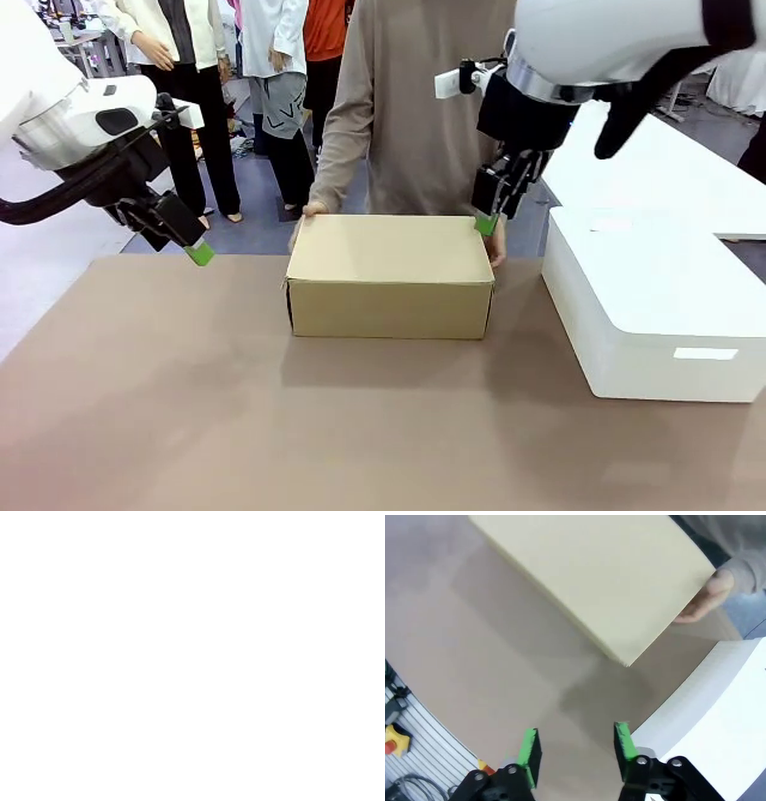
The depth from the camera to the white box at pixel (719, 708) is 0.290 m.
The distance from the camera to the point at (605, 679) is 0.422 m.
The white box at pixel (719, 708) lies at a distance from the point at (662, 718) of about 0.115 m.
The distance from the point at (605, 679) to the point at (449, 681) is 0.310 m.
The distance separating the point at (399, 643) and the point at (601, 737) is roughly 0.478 m.
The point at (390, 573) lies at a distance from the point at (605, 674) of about 0.538 m.
